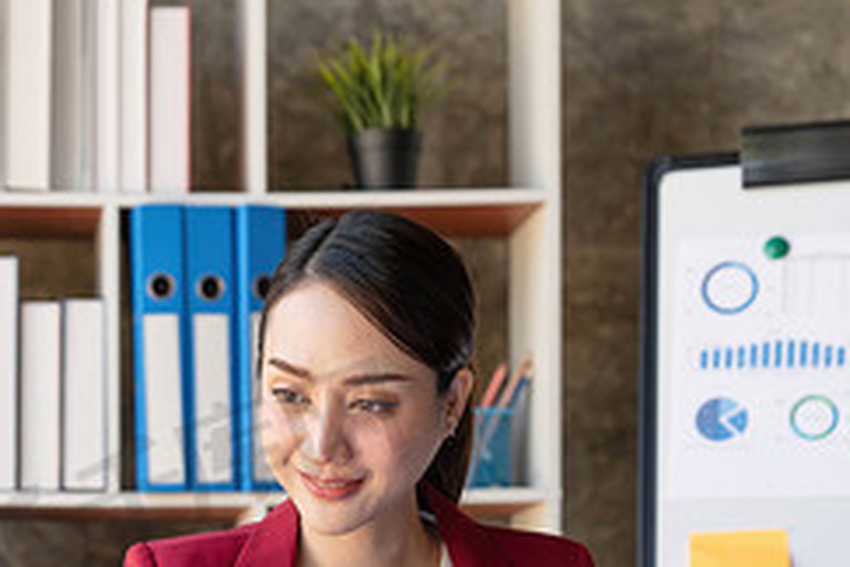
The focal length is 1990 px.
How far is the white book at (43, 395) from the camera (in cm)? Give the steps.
Opposite edges: (41, 300), (40, 491)
Physical span ≈ 28.4 cm
Span in the image = √((41 - 40)² + (491 - 300)²) = 191 px
Depth = focal length × physical span / span in the image = 1990 × 28.4 / 191 = 295.9 cm
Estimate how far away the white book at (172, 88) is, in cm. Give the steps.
Opposite edges: (170, 6), (170, 193)
Physical span ≈ 28.0 cm
Span in the image = 193 - 6 = 187 px
Depth = focal length × physical span / span in the image = 1990 × 28.0 / 187 = 298.0 cm
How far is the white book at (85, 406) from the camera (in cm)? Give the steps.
Opposite edges: (85, 298), (85, 491)
Physical span ≈ 28.7 cm
Span in the image = 491 - 298 = 193 px
Depth = focal length × physical span / span in the image = 1990 × 28.7 / 193 = 295.9 cm
